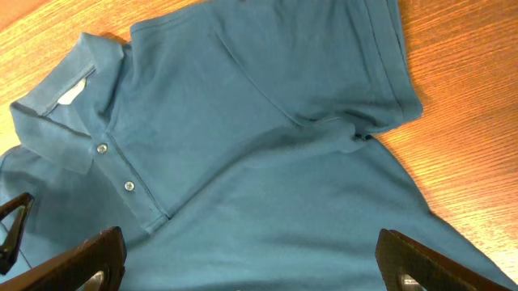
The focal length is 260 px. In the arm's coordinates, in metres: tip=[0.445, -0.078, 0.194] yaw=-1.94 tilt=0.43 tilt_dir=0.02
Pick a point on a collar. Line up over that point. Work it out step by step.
Collar: pixel (61, 145)
Going straight down, the gripper lands at: (287, 170)
Error right in the picture ≈ -0.307 m
Error up in the picture ≈ 0.024 m
Picture right, in the arm's axes = (cos(yaw), sin(yaw)) = (cos(-1.94), sin(-1.94)) = (-0.361, -0.933)
Picture up, in the arm's axes = (-sin(yaw), cos(yaw)) = (0.933, -0.361)
Move = error right × picture right + error up × picture up = -0.307 × (-0.361, -0.933) + 0.024 × (0.933, -0.361) = (0.133, 0.278) m
Goal = tip + move = (0.445, -0.078) + (0.133, 0.278) = (0.578, 0.200) m
Length of the move = √(0.133² + 0.278²) = 0.308 m
Lined up already (within 0.02 m)? 0.308 ≥ 0.02, so no
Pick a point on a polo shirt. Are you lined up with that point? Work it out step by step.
Polo shirt: pixel (209, 149)
Going straight down, the gripper lands at: (287, 170)
Error right in the picture ≈ -0.094 m
Error up in the picture ≈ 0.021 m
Picture right, in the arm's axes = (cos(yaw), sin(yaw)) = (cos(-1.94), sin(-1.94)) = (-0.361, -0.933)
Picture up, in the arm's axes = (-sin(yaw), cos(yaw)) = (0.933, -0.361)
Move = error right × picture right + error up × picture up = -0.094 × (-0.361, -0.933) + 0.021 × (0.933, -0.361) = (0.054, 0.080) m
Goal = tip + move = (0.445, -0.078) + (0.054, 0.080) = (0.499, 0.002) m
Length of the move = √(0.054² + 0.080²) = 0.097 m
Lined up (within 0.02 m)? 0.097 ≥ 0.02, so no
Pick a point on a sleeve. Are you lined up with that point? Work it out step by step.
Sleeve: pixel (316, 49)
Going straight down, the gripper lands at: (287, 170)
Error right in the picture ≈ 0.028 m
Error up in the picture ≈ 0.132 m
Picture right, in the arm's axes = (cos(yaw), sin(yaw)) = (cos(-1.94), sin(-1.94)) = (-0.361, -0.933)
Picture up, in the arm's axes = (-sin(yaw), cos(yaw)) = (0.933, -0.361)
Move = error right × picture right + error up × picture up = 0.028 × (-0.361, -0.933) + 0.132 × (0.933, -0.361) = (0.113, -0.074) m
Goal = tip + move = (0.445, -0.078) + (0.113, -0.074) = (0.558, -0.152) m
Length of the move = √(0.113² + (-0.074)²) = 0.135 m
Lined up (within 0.02 m)? 0.135 ≥ 0.02, so no
